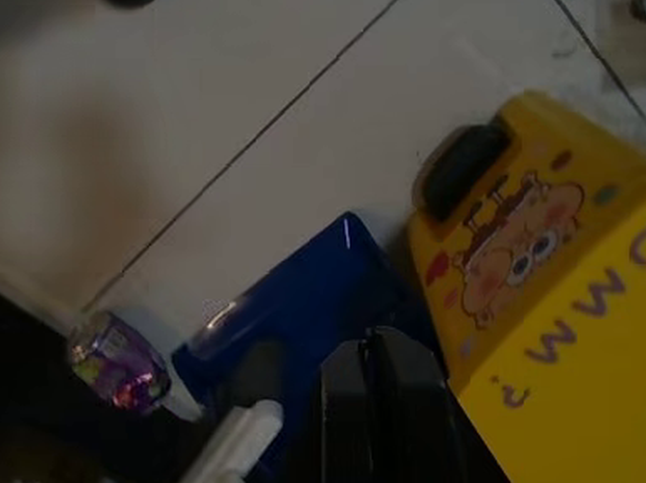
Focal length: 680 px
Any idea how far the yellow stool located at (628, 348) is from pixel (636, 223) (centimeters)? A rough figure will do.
10 cm.
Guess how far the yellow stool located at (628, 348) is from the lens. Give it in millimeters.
474 mm.
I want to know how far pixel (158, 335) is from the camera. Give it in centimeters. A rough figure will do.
74 cm.
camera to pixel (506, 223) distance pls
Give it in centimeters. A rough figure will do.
56 cm.
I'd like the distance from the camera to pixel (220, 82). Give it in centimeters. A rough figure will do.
61 cm.
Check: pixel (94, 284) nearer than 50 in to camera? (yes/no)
Yes.
